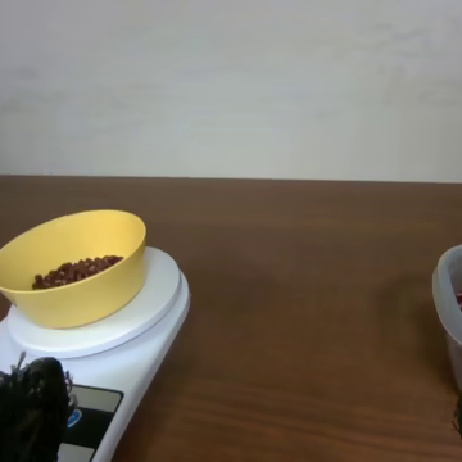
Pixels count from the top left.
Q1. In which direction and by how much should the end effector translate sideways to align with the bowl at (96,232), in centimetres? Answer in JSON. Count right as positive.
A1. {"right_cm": -16.0}

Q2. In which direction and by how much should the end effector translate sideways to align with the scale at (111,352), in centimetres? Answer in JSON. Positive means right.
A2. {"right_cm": -11.9}

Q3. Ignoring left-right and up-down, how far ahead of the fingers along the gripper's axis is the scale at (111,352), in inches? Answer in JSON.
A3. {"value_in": 6.8}

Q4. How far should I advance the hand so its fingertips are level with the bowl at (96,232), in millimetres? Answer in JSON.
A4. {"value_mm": 274}

